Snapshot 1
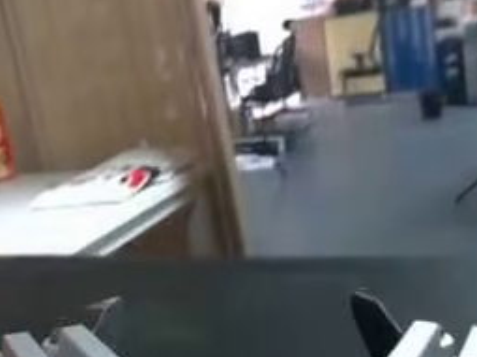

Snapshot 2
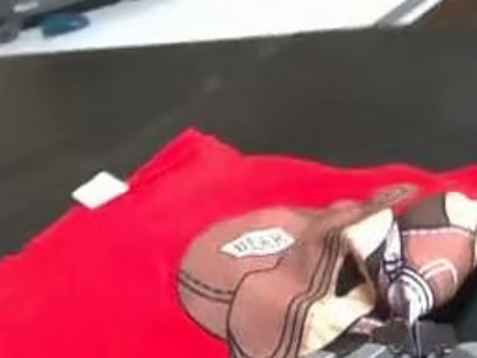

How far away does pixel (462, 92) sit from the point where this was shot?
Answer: 0.44 meters
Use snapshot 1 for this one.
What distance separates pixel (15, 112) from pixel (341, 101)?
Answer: 5.64 meters
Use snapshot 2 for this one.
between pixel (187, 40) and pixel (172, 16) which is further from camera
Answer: pixel (172, 16)
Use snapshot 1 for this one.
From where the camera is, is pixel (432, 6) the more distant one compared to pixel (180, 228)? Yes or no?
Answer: yes
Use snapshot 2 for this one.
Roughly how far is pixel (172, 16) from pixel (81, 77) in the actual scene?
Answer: 0.32 meters
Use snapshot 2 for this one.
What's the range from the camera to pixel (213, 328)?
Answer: 0.27 meters
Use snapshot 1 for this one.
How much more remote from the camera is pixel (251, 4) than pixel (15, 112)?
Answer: 5.23 meters
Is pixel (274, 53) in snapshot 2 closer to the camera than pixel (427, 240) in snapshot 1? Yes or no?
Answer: yes
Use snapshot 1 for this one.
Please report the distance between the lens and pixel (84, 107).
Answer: 1.63 meters
